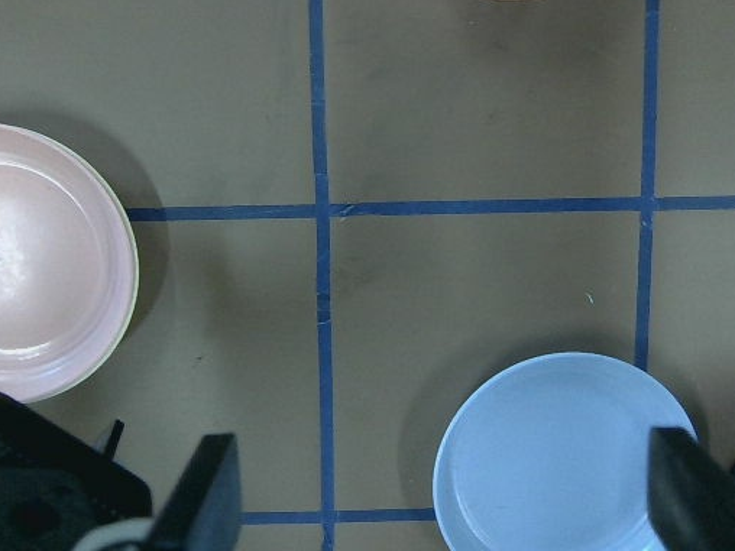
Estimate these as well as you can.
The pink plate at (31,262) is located 429 mm from the end effector's fingertips.
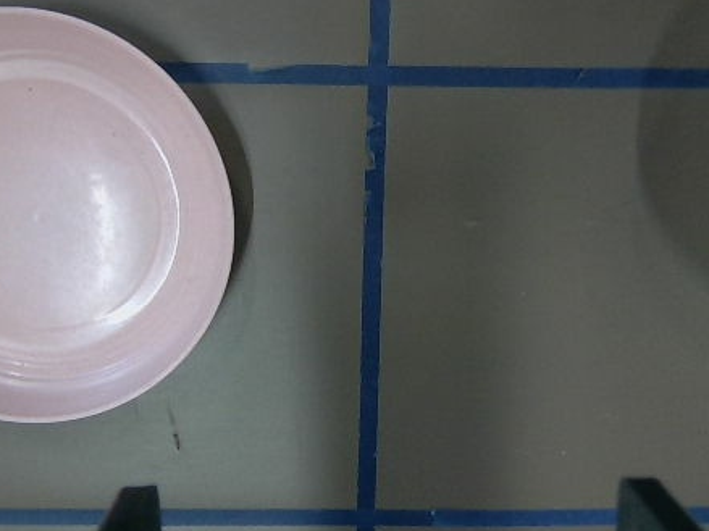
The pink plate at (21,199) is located 268 mm from the end effector's fingertips.
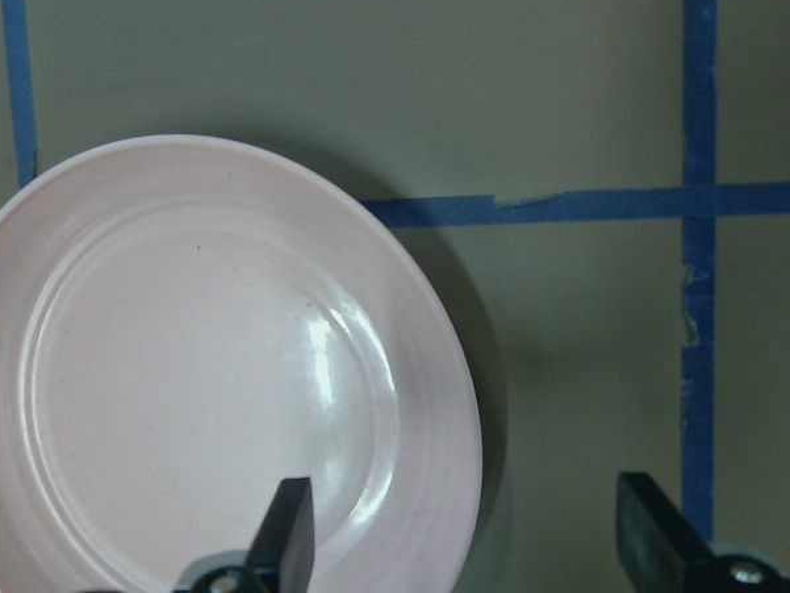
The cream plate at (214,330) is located 110 mm from the end effector's fingertips.
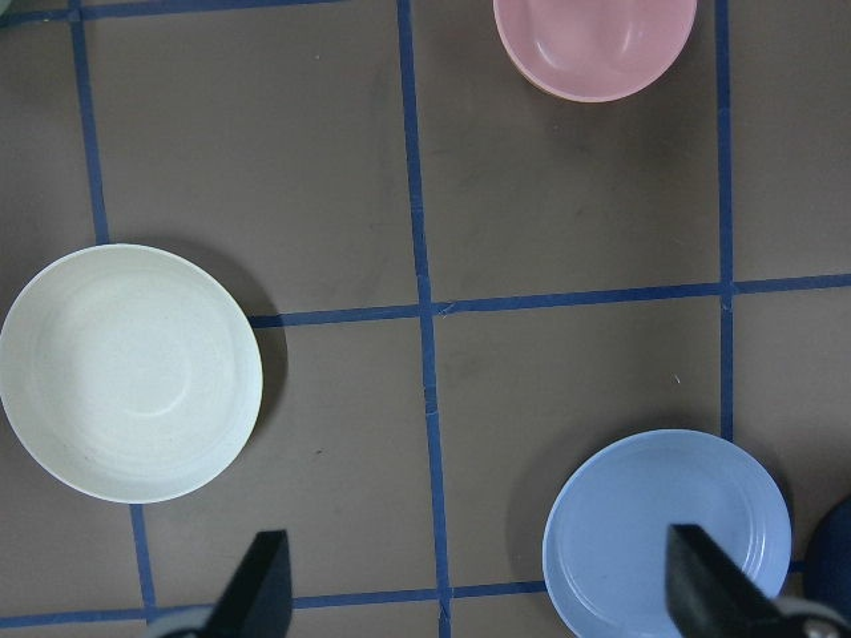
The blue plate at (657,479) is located 391 mm from the end effector's fingertips.
